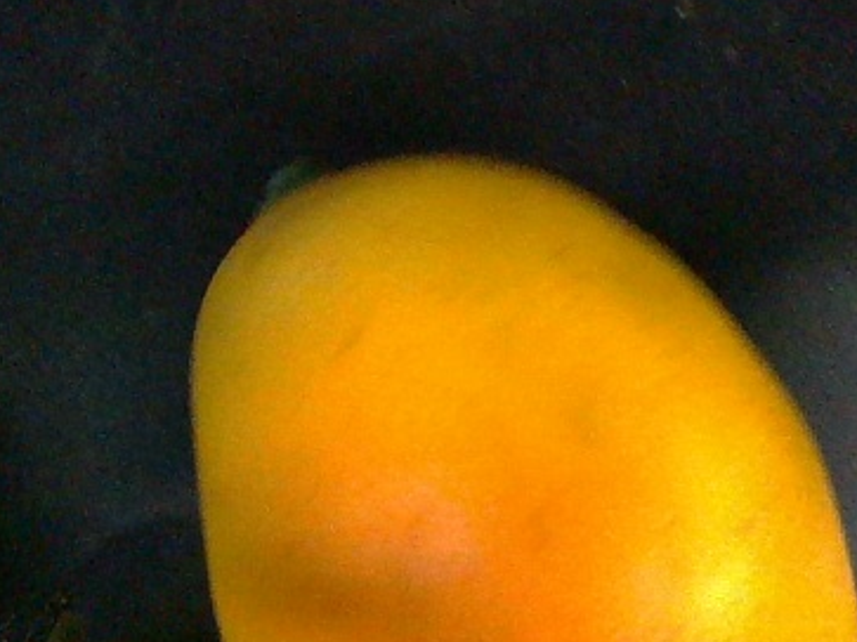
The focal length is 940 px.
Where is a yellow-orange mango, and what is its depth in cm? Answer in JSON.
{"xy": [532, 598], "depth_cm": 7.4}
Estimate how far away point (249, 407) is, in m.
0.08
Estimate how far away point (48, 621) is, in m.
0.09
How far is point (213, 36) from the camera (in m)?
0.14
